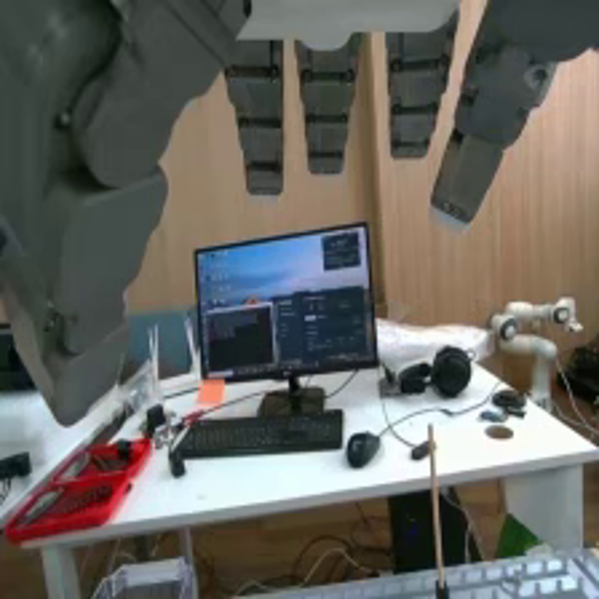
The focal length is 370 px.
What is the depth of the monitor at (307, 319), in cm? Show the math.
Actual span ≈ 53.4 cm
Edge pixels: (198, 328), (371, 315)
Span in the image = √((371 - 198)² + (328 - 315)²) = 173 px
Depth = focal length × actual span / span in the image = 370 × 53.4 / 173 = 114.2 cm
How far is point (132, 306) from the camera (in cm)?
282.0
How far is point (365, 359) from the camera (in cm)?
106.9
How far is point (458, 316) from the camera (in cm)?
268.3
